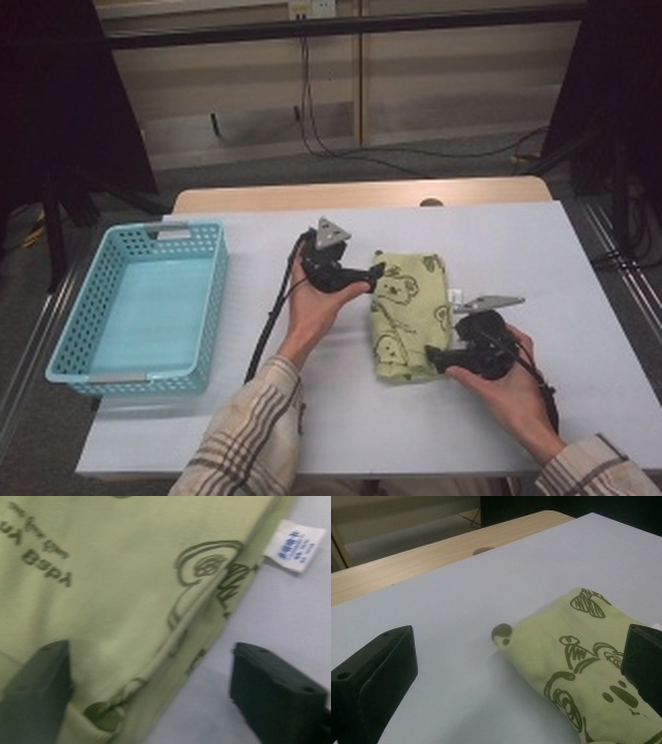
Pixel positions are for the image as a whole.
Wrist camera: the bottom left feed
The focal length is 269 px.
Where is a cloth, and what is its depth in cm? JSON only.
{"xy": [81, 574], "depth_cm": 10.9}
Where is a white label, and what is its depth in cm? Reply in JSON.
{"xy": [296, 544], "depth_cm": 13.5}
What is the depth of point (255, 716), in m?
0.08
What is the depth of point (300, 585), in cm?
13.0
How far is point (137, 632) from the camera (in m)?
0.10
